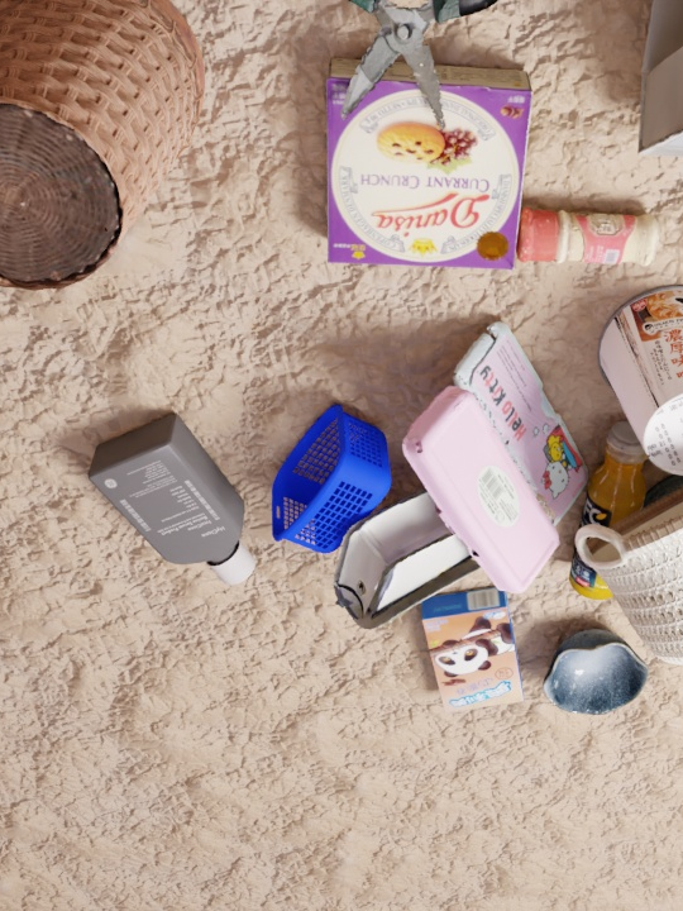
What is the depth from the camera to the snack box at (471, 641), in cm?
120.0
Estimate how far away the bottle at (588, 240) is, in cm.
90.1
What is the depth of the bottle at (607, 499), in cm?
107.9
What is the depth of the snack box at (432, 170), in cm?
85.4
